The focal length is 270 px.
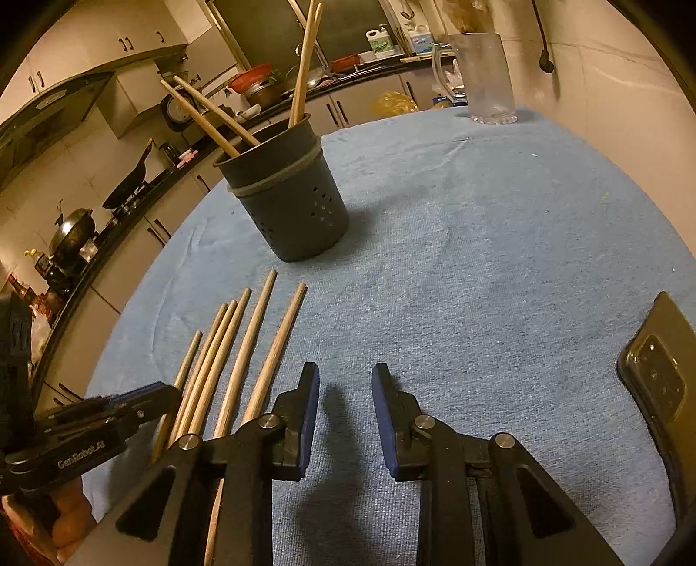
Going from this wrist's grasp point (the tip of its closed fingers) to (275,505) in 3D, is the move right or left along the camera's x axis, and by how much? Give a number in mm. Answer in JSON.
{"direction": "left", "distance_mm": 34}

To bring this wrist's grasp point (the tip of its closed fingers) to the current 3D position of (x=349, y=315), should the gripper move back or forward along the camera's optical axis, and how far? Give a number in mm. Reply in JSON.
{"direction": "forward", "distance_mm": 31}

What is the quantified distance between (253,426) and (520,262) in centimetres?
16.3

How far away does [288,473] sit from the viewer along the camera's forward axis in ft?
0.216

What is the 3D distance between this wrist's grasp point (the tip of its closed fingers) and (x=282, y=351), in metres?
0.051

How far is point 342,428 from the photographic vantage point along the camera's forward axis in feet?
0.389

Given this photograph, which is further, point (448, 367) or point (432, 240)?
point (432, 240)

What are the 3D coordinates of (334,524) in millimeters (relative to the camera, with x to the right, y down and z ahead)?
(-4, 99, 88)

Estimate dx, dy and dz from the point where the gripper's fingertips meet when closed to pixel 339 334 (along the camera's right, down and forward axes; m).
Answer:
(-0.003, -0.017, 0.026)

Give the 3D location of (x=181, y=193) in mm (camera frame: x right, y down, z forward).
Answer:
(-775, -515, 1039)

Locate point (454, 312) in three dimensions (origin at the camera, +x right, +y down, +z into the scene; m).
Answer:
(0.060, 0.006, 0.135)

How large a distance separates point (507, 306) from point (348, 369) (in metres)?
0.093

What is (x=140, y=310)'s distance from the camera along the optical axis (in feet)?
0.961

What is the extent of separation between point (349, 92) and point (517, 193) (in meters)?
1.275

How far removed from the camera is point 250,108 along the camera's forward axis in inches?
46.22

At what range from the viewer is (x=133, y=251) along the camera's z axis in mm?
803

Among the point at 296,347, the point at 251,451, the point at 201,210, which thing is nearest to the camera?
the point at 251,451

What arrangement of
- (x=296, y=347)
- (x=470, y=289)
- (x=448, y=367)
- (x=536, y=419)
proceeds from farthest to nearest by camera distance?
(x=296, y=347) > (x=470, y=289) > (x=448, y=367) > (x=536, y=419)

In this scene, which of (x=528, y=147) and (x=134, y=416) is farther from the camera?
(x=528, y=147)

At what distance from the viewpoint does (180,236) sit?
0.404 m

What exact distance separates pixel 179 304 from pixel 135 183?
49.59 inches

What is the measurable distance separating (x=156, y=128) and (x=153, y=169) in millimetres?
347

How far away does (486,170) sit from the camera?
0.208m

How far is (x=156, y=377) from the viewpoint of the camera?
7.64 inches

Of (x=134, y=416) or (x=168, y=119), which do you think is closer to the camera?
(x=134, y=416)

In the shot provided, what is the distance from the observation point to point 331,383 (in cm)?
13.6
